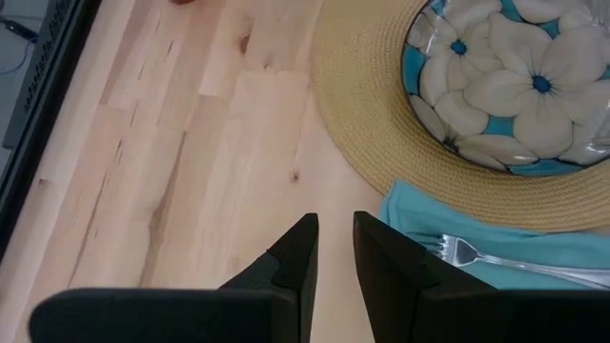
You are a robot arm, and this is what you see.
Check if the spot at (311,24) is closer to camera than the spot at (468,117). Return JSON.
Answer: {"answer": false}
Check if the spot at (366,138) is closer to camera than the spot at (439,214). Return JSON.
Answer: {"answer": false}
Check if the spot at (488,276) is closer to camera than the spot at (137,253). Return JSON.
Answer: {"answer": true}
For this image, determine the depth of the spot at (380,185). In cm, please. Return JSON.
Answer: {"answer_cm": 30.5}
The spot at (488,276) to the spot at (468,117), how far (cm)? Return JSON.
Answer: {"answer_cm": 14.6}
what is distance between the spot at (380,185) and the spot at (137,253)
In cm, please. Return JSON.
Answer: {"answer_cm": 27.1}
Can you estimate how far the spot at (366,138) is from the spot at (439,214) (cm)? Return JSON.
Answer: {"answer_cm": 10.3}
